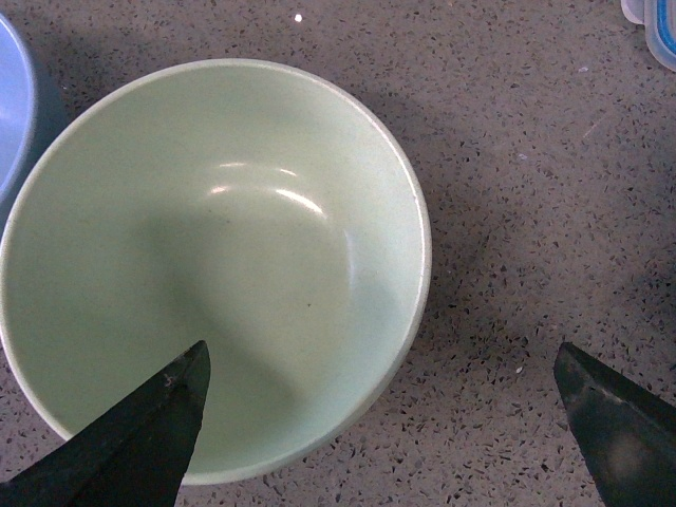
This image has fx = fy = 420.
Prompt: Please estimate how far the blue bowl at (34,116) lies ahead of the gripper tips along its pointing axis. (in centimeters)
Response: 7.1 centimeters

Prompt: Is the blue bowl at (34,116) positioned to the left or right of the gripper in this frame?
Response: left

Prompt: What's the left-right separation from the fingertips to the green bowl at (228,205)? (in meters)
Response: left: 0.056 meters

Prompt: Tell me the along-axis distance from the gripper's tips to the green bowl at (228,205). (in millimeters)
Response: 92 millimeters

